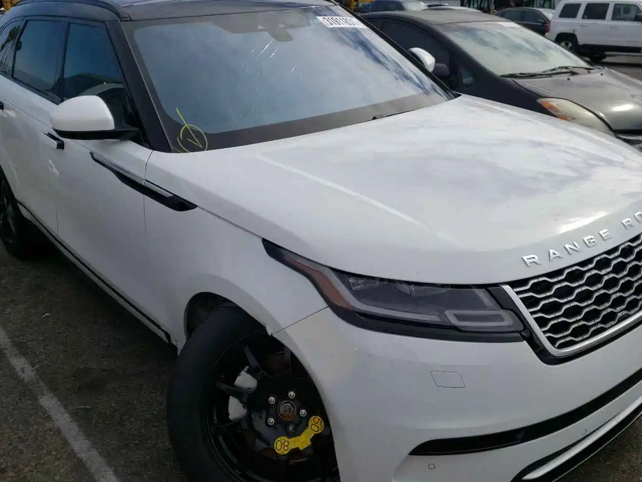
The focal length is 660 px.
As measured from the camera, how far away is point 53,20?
12.8 feet

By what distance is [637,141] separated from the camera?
5578 millimetres

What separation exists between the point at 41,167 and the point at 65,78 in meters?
0.54

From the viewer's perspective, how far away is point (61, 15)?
377 cm

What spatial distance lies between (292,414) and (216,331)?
374 millimetres

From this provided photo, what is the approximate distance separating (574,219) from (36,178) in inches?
121

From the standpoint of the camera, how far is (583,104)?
5799 mm

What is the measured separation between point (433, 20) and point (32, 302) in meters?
4.78

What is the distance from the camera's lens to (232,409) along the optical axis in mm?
2271

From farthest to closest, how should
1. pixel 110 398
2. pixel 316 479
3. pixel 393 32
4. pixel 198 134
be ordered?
pixel 393 32, pixel 110 398, pixel 198 134, pixel 316 479

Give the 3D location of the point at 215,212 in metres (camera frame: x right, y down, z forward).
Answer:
(-0.36, -0.10, 2.27)

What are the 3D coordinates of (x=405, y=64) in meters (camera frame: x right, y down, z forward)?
(0.46, -0.97, 3.63)

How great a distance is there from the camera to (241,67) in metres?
2.96

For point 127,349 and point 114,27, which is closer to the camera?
point 114,27

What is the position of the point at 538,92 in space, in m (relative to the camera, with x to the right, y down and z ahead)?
(1.95, -1.33, 5.89)

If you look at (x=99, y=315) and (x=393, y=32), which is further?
(x=393, y=32)

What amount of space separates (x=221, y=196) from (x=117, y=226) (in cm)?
88

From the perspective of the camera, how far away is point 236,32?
312 cm

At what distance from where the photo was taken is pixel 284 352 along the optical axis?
6.98ft

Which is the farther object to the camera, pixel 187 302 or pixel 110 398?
pixel 110 398

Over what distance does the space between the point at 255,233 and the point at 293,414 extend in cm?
60

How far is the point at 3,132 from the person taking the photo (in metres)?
4.39

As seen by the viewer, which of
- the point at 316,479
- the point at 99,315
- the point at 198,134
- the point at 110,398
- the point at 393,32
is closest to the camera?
the point at 316,479
